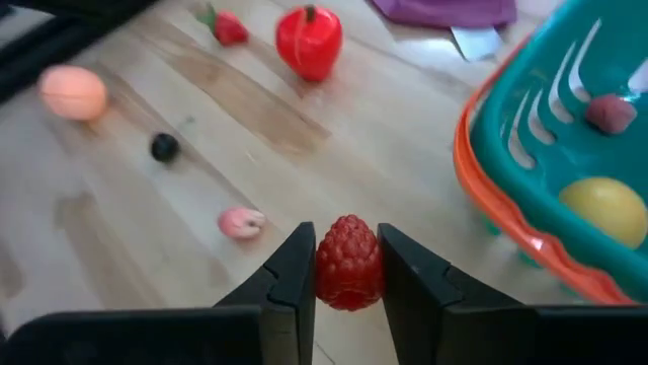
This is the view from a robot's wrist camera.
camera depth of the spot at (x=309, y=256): 8.1 cm
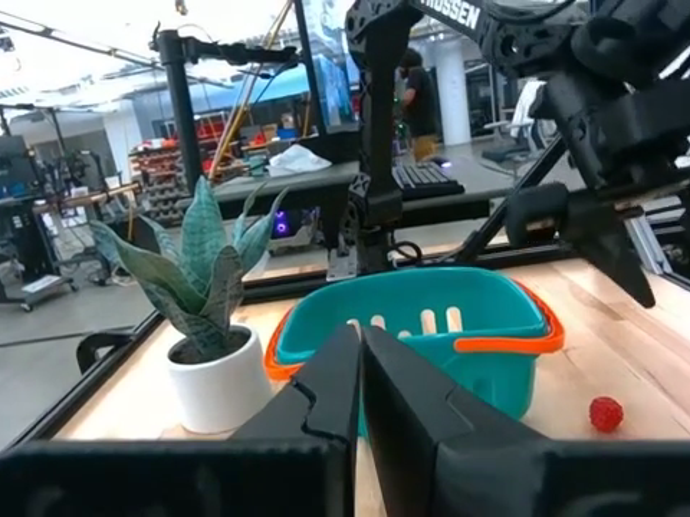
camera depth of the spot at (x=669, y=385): 43.7 cm
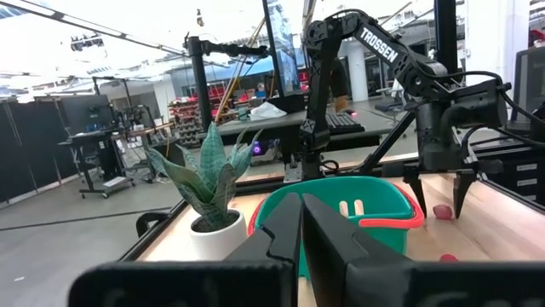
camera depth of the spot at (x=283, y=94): 127.8 cm
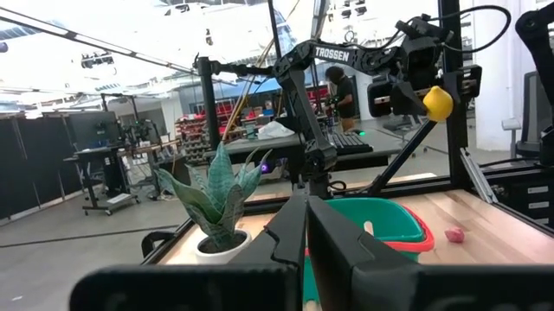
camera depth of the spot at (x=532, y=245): 46.8 cm
